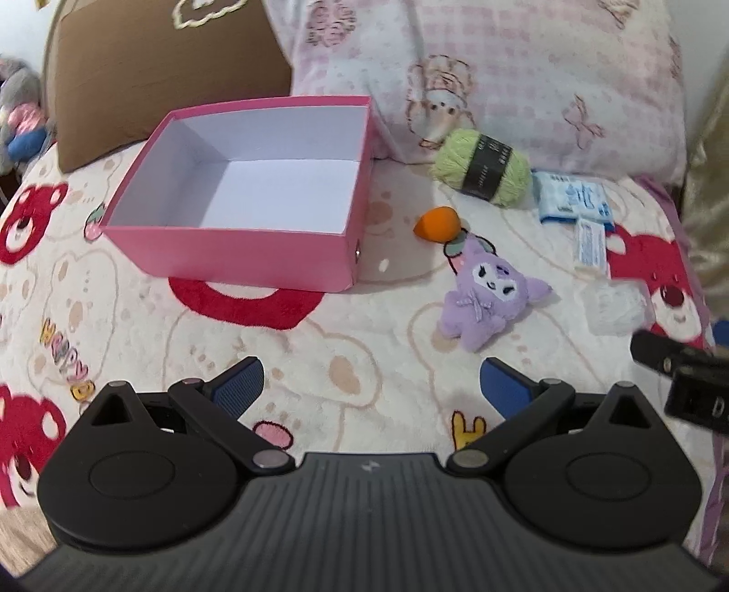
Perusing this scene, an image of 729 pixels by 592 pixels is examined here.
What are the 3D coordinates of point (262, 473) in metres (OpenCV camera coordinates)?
(-0.021, 0.037, 0.057)

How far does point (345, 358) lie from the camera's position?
0.324m

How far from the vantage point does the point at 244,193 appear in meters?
0.430

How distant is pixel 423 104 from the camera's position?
390 mm

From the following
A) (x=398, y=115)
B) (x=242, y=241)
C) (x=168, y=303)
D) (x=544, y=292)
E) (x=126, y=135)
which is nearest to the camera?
(x=242, y=241)

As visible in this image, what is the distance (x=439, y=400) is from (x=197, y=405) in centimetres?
25.7

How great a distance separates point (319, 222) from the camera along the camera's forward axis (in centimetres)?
40.6

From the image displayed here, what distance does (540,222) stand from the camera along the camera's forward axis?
40.0 cm

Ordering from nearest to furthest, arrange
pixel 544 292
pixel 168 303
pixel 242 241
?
pixel 242 241, pixel 544 292, pixel 168 303

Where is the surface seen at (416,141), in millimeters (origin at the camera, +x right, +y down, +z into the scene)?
(65, -189, 428)

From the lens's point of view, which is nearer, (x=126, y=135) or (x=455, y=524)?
(x=455, y=524)

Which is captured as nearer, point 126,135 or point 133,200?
point 133,200

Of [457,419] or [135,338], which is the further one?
[135,338]

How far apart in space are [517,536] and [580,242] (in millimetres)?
414

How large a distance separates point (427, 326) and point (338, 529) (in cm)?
30.4

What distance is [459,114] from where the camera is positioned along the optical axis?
39.1cm

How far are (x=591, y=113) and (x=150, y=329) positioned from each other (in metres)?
0.642

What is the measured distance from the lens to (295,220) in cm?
40.7

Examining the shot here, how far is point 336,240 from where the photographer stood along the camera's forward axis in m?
0.269

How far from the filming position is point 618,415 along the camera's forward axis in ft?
0.236

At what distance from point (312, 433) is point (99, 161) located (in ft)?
2.165

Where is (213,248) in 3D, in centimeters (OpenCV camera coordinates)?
(-14.5, -3.1, 29.7)

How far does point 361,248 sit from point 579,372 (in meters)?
0.282
